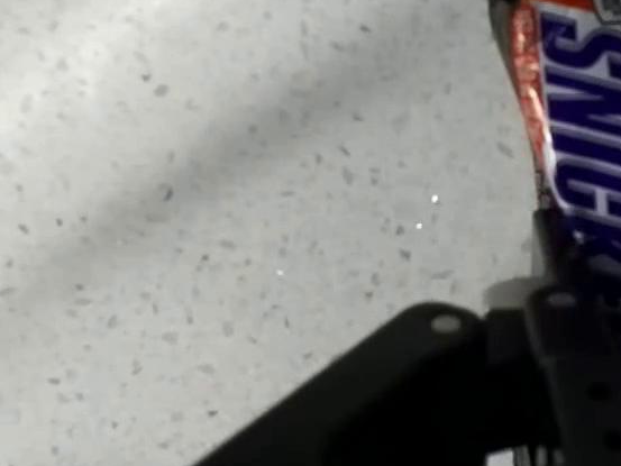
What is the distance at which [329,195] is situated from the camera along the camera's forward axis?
0.609 feet

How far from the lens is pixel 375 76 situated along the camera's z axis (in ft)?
0.573

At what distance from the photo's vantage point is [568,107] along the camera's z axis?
0.466 ft

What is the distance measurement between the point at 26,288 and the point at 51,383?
0.082 feet

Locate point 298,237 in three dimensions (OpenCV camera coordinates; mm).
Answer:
(-2, 1, 191)

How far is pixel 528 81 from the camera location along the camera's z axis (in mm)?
144

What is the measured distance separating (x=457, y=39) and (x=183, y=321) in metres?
0.093

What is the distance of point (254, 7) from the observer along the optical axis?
6.96 inches

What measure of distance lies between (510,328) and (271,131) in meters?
0.081

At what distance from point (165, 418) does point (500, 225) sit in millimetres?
96

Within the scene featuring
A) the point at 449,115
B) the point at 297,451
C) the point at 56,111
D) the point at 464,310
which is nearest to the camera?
the point at 297,451

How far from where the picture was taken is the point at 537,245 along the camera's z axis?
0.147 m

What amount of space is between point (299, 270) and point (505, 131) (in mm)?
57

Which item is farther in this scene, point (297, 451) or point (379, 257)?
point (379, 257)

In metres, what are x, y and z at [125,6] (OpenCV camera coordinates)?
(-0.039, -0.049, 0.184)

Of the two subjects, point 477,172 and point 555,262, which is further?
point 477,172

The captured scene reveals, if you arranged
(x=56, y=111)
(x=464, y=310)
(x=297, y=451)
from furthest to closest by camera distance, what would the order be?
1. (x=56, y=111)
2. (x=464, y=310)
3. (x=297, y=451)

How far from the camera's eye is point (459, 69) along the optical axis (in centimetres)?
16.9

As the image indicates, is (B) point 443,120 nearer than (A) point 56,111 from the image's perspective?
Yes

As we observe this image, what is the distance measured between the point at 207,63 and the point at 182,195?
0.031 m

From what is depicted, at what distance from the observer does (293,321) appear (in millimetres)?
197

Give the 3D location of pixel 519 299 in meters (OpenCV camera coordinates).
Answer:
(0.033, 0.011, 0.129)

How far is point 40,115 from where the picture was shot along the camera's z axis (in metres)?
0.197
